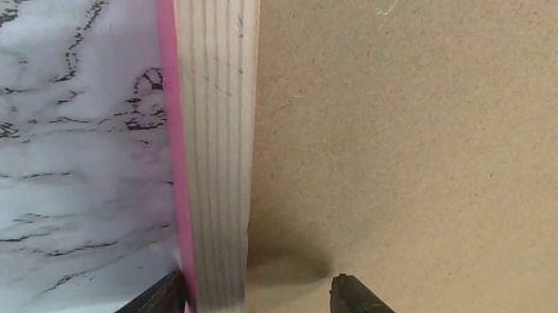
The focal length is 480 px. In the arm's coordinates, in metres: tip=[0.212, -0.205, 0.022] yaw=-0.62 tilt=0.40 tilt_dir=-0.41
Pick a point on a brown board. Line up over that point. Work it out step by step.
Brown board: pixel (461, 142)
Where the gripper would land: (259, 282)
Gap right in the picture: about 0.062 m
Gap up in the picture: about 0.038 m
Picture right, in the arm's axes = (cos(yaw), sin(yaw)) = (cos(-0.62), sin(-0.62)) = (0.814, -0.581)
Picture up, in the arm's axes = (-sin(yaw), cos(yaw)) = (0.581, 0.814)
Move = gap right * picture right + gap up * picture up = 0.062 * (0.814, -0.581) + 0.038 * (0.581, 0.814) = (0.073, -0.005) m
Target = tip + move = (0.212, -0.205) + (0.073, -0.005) = (0.285, -0.210) m
Length of the move = sqrt(0.073^2 + (-0.005)^2) = 0.073 m
Lined up before the move (within 0.02 m)? 0.073 >= 0.02, so no
